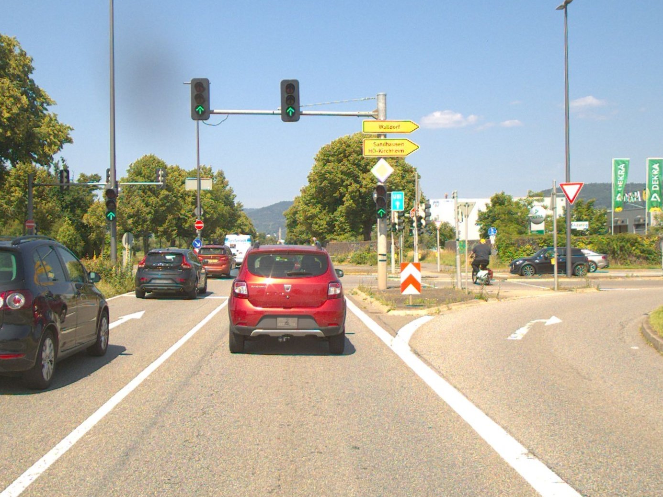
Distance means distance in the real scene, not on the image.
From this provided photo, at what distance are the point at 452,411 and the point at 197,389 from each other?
9.30ft

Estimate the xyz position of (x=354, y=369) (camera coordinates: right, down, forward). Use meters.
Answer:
(0.29, 1.47, 9.86)

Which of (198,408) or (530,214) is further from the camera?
(530,214)

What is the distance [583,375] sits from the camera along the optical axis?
959 centimetres

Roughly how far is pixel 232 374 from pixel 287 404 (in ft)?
6.82

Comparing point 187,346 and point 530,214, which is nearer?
point 187,346

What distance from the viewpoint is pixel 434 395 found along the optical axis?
8.09m

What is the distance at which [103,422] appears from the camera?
6783mm

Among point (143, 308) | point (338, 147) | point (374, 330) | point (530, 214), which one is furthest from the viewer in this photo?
point (338, 147)

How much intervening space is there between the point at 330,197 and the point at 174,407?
71989mm

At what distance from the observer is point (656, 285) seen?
30203mm

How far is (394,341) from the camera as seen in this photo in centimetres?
1284

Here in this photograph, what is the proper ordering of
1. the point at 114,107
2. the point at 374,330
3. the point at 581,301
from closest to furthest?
the point at 374,330
the point at 581,301
the point at 114,107

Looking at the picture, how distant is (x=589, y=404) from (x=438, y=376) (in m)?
2.03

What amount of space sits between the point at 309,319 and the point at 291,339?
17.6 inches

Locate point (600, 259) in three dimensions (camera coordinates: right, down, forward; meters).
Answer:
(15.81, 0.59, 46.47)

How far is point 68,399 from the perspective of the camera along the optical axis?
25.1ft

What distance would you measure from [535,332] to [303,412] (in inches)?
321

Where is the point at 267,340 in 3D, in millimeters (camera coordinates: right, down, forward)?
(-946, 1292, 11413)

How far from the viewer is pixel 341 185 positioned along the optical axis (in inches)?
3095

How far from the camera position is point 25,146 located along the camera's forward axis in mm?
46686

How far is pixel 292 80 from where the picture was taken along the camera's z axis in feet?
88.2
